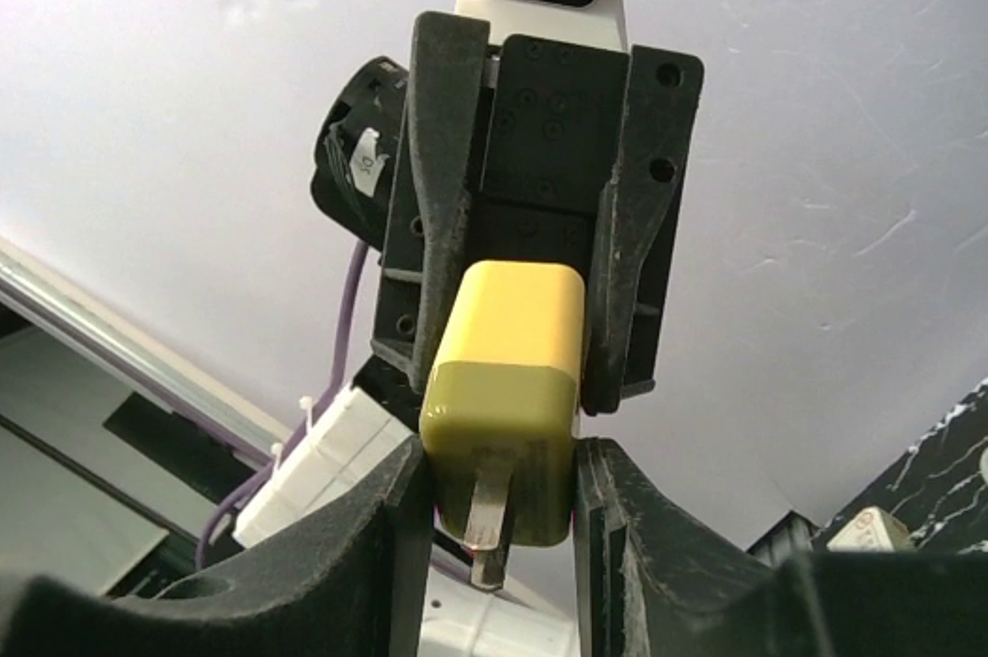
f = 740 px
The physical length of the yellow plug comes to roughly 63 mm.
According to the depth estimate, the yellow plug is 124 mm from the camera.
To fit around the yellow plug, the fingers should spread 25 mm.
